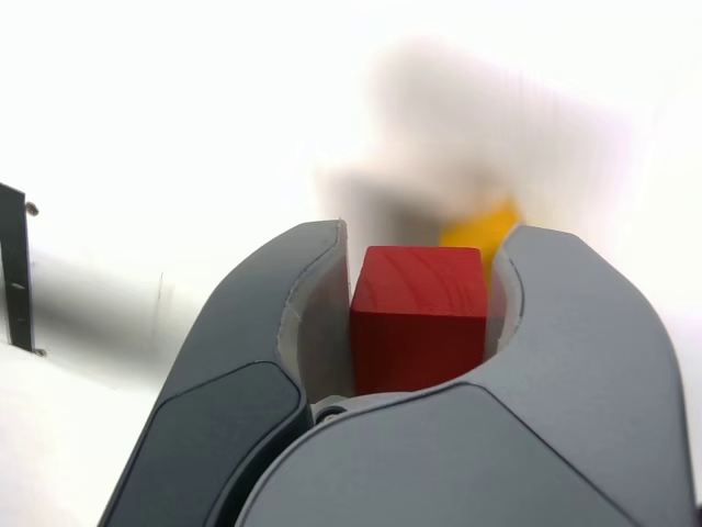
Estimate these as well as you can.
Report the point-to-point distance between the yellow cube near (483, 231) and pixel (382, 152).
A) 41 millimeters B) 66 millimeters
B) 66 millimeters
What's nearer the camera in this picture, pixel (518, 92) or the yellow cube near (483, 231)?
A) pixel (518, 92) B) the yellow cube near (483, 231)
A) pixel (518, 92)
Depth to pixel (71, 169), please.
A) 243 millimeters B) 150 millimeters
A) 243 millimeters
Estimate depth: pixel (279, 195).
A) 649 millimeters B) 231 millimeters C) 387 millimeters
B) 231 millimeters
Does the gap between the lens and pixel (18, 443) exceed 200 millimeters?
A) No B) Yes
B) Yes
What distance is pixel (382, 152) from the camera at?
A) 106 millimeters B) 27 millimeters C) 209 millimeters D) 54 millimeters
C) 209 millimeters
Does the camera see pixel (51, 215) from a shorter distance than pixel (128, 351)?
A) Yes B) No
A) Yes
